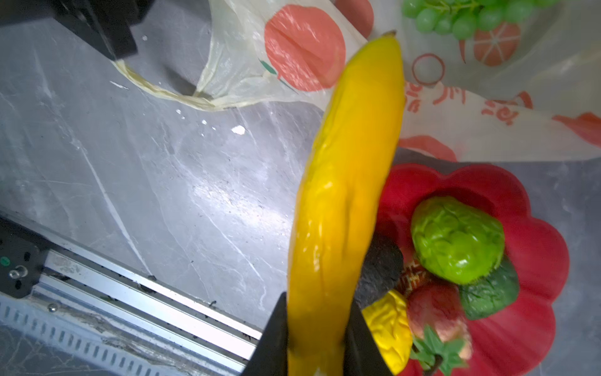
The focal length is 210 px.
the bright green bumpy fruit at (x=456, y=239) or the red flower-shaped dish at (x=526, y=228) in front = the bright green bumpy fruit
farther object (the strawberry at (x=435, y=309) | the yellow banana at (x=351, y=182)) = the strawberry
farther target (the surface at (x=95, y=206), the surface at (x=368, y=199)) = the surface at (x=95, y=206)
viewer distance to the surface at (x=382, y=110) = 7.0 centimeters
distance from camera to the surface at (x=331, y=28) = 14.6 centimeters
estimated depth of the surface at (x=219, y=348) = 26.5 centimeters
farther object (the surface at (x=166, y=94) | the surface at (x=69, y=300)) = the surface at (x=69, y=300)
